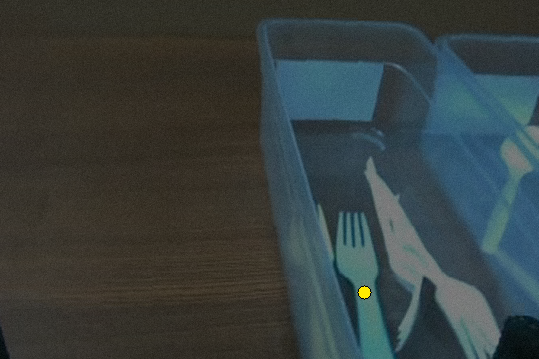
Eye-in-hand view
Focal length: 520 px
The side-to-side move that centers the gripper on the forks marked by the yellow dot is 0.07 m right.
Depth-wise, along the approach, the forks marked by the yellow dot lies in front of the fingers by 0.18 m.
